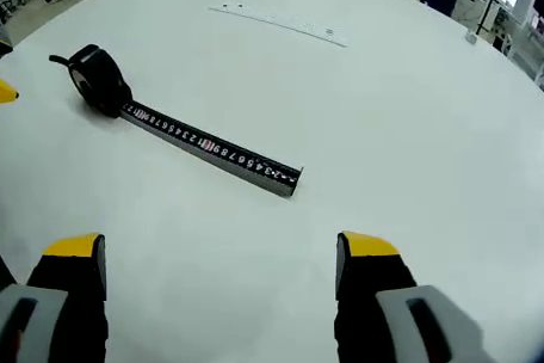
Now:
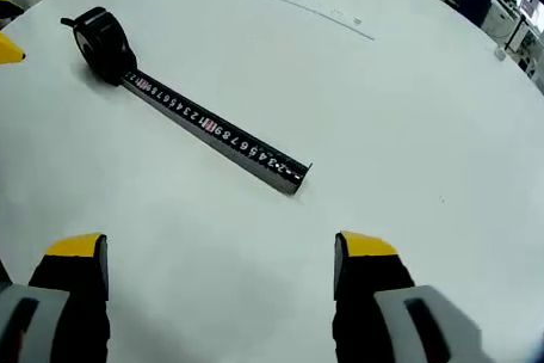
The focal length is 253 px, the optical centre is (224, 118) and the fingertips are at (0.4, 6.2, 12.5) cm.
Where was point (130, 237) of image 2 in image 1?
[129, 249]
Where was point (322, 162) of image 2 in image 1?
[312, 166]
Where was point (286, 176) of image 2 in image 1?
[282, 180]
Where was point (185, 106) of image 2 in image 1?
[183, 131]
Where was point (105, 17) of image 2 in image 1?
[100, 54]
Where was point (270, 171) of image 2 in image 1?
[267, 178]
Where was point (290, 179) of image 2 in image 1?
[286, 183]
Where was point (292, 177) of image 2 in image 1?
[287, 181]
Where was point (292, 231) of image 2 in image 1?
[293, 228]
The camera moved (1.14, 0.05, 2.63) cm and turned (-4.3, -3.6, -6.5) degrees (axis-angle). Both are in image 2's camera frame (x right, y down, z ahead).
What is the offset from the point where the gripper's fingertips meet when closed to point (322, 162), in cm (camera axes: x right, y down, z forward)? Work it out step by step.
Same point in image 1: (312, 166)
Lens distortion: small
Corrected for the turn = (312, 166) rotated by (4.3, 3.6, 6.5) degrees = (324, 158)
Disparity in y = 158 − 162 = -4 px, too small to triangulate
Estimated depth ≈ 23.3 cm
Right of the camera ≈ 9.7 cm
Down from the camera ≈ 4.3 cm
From the fingertips = (right, down, depth) − fingertips = (9.7, 4.3, 23.3) − (0.4, 6.2, 12.5) = (9.3, -1.9, 10.8) cm
Between the fingers? no
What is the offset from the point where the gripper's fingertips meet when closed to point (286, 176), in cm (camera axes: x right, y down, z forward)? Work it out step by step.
Same point in image 1: (282, 180)
Lens distortion: small
Corrected for the turn = (282, 180) rotated by (4.3, 3.6, 6.5) degrees = (291, 168)
Disparity in y = 168 − 176 = -8 px, too small to triangulate
Estimated depth ≈ 21.0 cm
Right of the camera ≈ 5.4 cm
Down from the camera ≈ 4.9 cm
From the fingertips = (right, down, depth) − fingertips = (5.4, 4.9, 21.0) − (0.4, 6.2, 12.5) = (5.0, -1.3, 8.5) cm
Between the fingers? no
